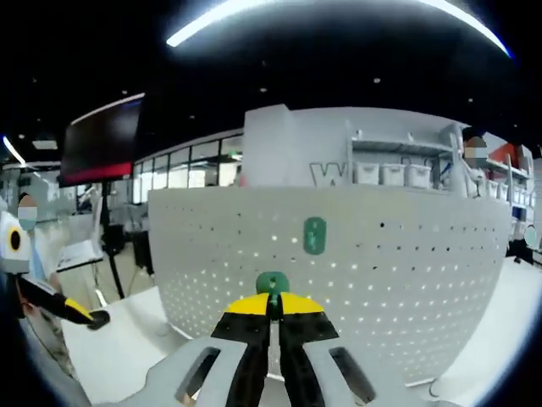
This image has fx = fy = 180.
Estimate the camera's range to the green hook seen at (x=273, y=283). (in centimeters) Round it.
12 cm
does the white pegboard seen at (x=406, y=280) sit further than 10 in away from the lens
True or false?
false
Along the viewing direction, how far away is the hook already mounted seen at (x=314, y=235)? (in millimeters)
205 mm
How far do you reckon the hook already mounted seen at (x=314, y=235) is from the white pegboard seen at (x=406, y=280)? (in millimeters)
135 mm
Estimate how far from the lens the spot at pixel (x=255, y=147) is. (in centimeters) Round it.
277 cm
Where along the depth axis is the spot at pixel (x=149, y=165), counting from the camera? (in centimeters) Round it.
473 cm
